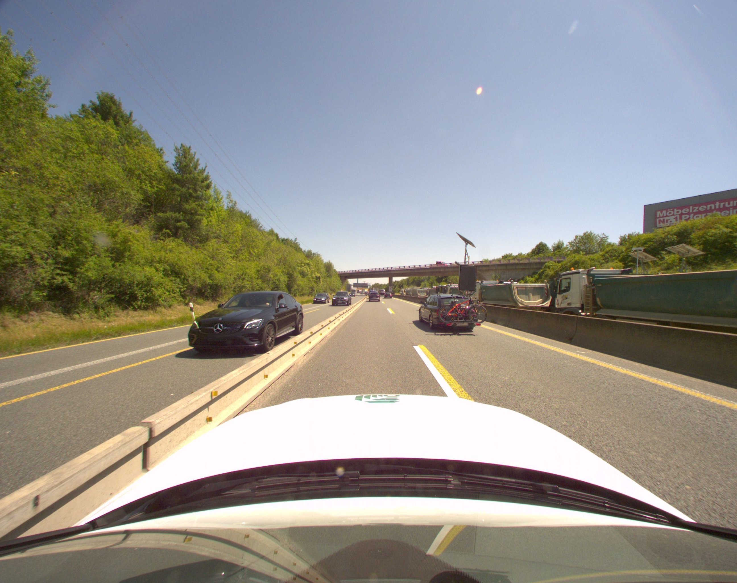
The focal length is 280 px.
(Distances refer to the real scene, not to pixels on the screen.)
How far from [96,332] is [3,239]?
417cm

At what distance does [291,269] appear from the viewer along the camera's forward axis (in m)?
41.8

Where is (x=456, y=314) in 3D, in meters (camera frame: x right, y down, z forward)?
(2.98, 0.87, 9.88)

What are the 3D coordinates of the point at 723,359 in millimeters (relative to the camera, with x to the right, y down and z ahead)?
(5990, 1169, 4717)

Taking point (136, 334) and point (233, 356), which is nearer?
point (233, 356)

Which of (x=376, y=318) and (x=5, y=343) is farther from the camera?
(x=376, y=318)

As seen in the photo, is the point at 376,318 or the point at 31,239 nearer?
the point at 31,239

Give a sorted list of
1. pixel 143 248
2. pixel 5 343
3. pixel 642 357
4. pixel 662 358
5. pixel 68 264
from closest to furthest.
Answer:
pixel 662 358
pixel 642 357
pixel 5 343
pixel 68 264
pixel 143 248

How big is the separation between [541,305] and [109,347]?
69.8ft

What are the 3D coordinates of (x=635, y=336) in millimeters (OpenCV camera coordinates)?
(6042, 1064, 6369)

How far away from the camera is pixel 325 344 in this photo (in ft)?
27.0

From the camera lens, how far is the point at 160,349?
7.52 meters

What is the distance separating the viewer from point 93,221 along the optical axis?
41.1ft

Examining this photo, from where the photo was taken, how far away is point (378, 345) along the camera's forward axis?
7889mm

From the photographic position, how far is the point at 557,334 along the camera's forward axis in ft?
29.2

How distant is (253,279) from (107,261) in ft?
49.4

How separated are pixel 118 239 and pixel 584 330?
1958 centimetres

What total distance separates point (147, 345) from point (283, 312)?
3978mm

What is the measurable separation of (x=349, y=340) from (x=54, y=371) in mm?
6369

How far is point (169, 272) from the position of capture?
59.1 feet

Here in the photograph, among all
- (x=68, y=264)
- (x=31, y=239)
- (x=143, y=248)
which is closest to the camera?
(x=31, y=239)

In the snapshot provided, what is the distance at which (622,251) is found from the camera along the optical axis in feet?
144

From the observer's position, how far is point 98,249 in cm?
1178
